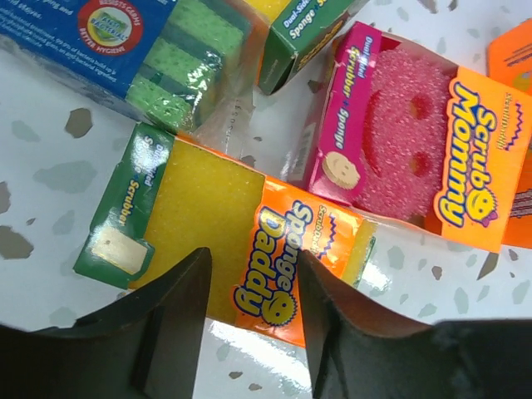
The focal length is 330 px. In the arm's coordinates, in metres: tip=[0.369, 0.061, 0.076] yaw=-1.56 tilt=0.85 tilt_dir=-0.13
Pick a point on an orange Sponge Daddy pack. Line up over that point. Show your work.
Orange Sponge Daddy pack: at (249, 242)
Going straight down, the gripper lands at: (253, 255)
Error right in the image ≈ -0.001 m
Error up in the image ≈ 0.006 m
Image right, in the arm's axes = (cos(yaw), sin(yaw)) = (cos(-1.56), sin(-1.56)) = (0.011, -1.000)
Image up, in the arm's axes = (-sin(yaw), cos(yaw)) = (1.000, 0.011)
Move = error right · image right + error up · image up = -0.001 · (0.011, -1.000) + 0.006 · (1.000, 0.011) = (0.006, 0.001) m
New position = tip + move = (0.369, 0.061) + (0.006, 0.001) = (0.375, 0.062) m
Distance to move = √(0.006² + 0.001²) = 0.006 m
Lined up before the move (within 0.02 m)? 0.006 < 0.02, so yes
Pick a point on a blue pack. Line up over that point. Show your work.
Blue pack: at (100, 34)
Going straight down, the gripper lands at: (253, 255)
Error right in the image ≈ -0.063 m
Error up in the image ≈ 0.092 m
Image right, in the arm's axes = (cos(yaw), sin(yaw)) = (cos(-1.56), sin(-1.56)) = (0.011, -1.000)
Image up, in the arm's axes = (-sin(yaw), cos(yaw)) = (1.000, 0.011)
Move = error right · image right + error up · image up = -0.063 · (0.011, -1.000) + 0.092 · (1.000, 0.011) = (0.091, 0.064) m
New position = tip + move = (0.369, 0.061) + (0.091, 0.064) = (0.460, 0.125) m
Distance to move = √(0.091² + 0.064²) = 0.111 m
Lined up before the move (within 0.02 m)? 0.111 ≥ 0.02, so no
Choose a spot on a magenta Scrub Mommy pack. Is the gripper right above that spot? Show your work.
Magenta Scrub Mommy pack: at (399, 158)
Going straight down, the gripper lands at: (253, 255)
Error right in the image ≈ 0.088 m
Error up in the image ≈ 0.050 m
Image right, in the arm's axes = (cos(yaw), sin(yaw)) = (cos(-1.56), sin(-1.56)) = (0.011, -1.000)
Image up, in the arm's axes = (-sin(yaw), cos(yaw)) = (1.000, 0.011)
Move = error right · image right + error up · image up = 0.088 · (0.011, -1.000) + 0.050 · (1.000, 0.011) = (0.051, -0.087) m
New position = tip + move = (0.369, 0.061) + (0.051, -0.087) = (0.420, -0.026) m
Distance to move = √(0.051² + (-0.087)²) = 0.101 m
Lined up (within 0.02 m)? 0.101 ≥ 0.02, so no
